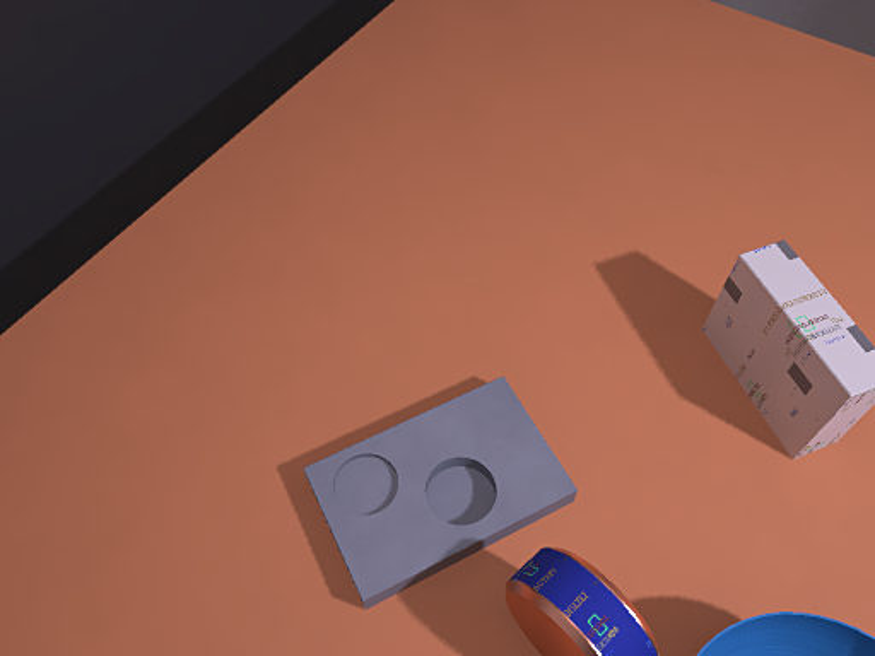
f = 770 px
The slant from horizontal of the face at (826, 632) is 76°.
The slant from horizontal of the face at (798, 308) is 0°.
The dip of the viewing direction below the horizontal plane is 56°.
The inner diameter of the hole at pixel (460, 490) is 4 centimetres.
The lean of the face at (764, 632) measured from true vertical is 21°.
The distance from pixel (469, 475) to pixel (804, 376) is 22 centimetres.
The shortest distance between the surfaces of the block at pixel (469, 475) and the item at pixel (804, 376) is 15 centimetres.
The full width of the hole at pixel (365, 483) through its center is 4 centimetres.
